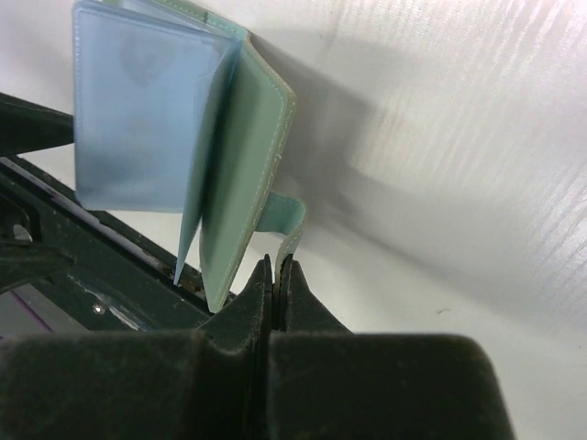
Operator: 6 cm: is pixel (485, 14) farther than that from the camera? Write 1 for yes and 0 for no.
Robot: 1
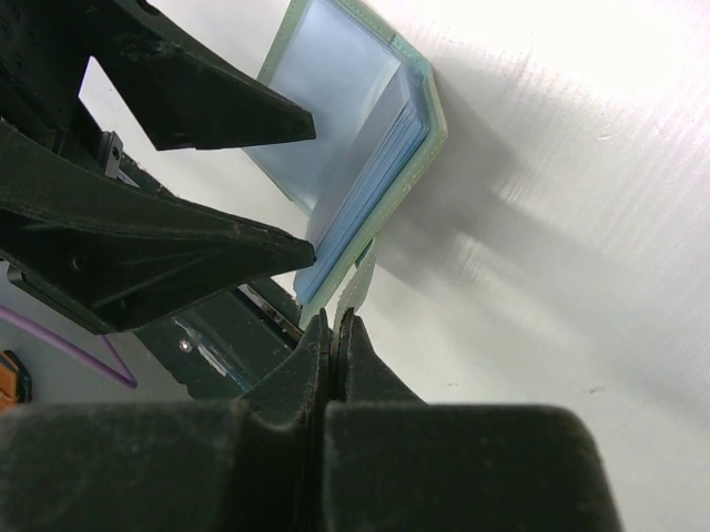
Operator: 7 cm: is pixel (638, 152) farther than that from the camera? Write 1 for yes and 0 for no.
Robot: 1
